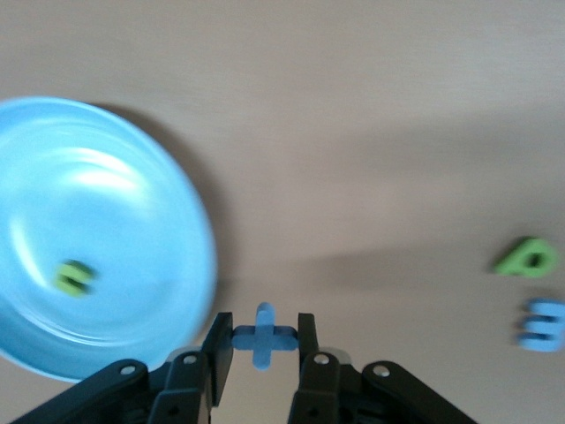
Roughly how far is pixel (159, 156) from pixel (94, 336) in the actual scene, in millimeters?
That's roughly 157 mm.
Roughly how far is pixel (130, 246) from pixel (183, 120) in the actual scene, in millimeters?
That's roughly 97 mm.
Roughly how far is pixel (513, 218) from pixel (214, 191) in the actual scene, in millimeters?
That's roughly 200 mm.
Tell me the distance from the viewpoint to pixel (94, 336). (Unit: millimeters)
I'd say 261 mm.
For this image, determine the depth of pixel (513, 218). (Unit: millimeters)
Maybe 225 mm.
